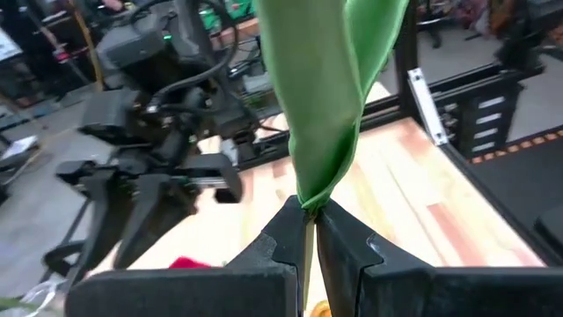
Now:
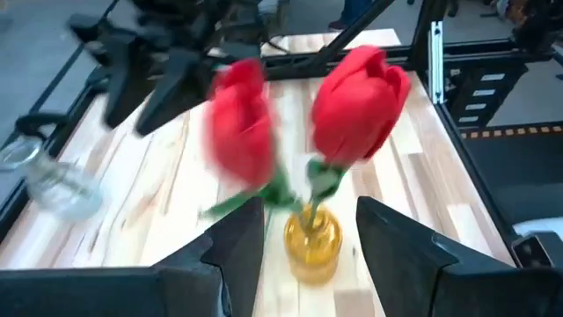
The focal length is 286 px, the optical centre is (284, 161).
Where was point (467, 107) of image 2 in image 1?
[476, 136]
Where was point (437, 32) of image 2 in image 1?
[417, 78]
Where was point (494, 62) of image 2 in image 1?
[487, 89]
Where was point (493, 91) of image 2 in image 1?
[496, 115]
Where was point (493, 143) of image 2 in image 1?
[526, 156]
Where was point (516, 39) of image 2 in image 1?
[501, 61]
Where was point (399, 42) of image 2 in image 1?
[388, 93]
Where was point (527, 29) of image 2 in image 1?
[508, 51]
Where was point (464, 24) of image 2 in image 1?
[450, 52]
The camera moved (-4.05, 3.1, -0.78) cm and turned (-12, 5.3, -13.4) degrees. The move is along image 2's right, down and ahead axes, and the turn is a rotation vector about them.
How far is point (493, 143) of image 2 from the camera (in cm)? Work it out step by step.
Same point in image 1: (526, 156)
Lens distortion: small
Corrected for the turn = (526, 156) rotated by (12, -5.3, 13.4) degrees = (487, 148)
Shift in x = 487 − 493 = -6 px, too small to triangulate
Depth ≈ 145.7 cm
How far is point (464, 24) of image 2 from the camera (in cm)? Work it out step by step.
Same point in image 1: (450, 52)
Lens distortion: small
Corrected for the turn = (450, 52) rotated by (12, -5.3, 13.4) degrees = (458, 27)
Shift in x = 458 − 464 = -6 px, too small to triangulate
Depth ≈ 212.3 cm
